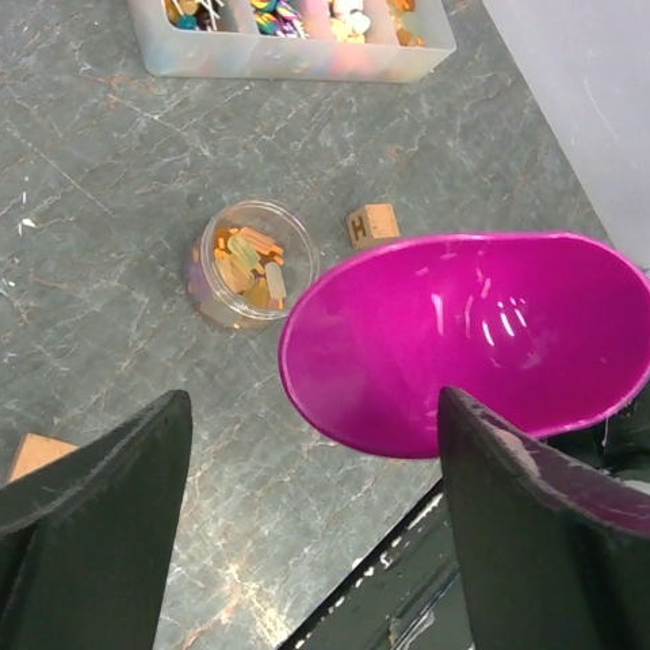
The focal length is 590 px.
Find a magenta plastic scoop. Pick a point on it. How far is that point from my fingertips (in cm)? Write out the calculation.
Where the fingertips would meet: pixel (311, 400), depth ≈ 14.9 cm
Magenta plastic scoop: pixel (519, 317), depth ≈ 18.2 cm
Ahead = object depth - fingertip depth = 18.2 - 14.9 = 3.3 cm
Right of the fingertips ≈ 6.4 cm
Down from the fingertips ≈ -2.1 cm
Distance = sqrt(ahead^2 + right^2 + down^2) = sqrt(3.3^2 + 6.4^2 + (-2.1)^2) = 7.5 cm
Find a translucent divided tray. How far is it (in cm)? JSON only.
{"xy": [228, 53], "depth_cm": 44.3}
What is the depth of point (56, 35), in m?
0.41
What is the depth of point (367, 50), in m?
0.50
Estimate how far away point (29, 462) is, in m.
0.32
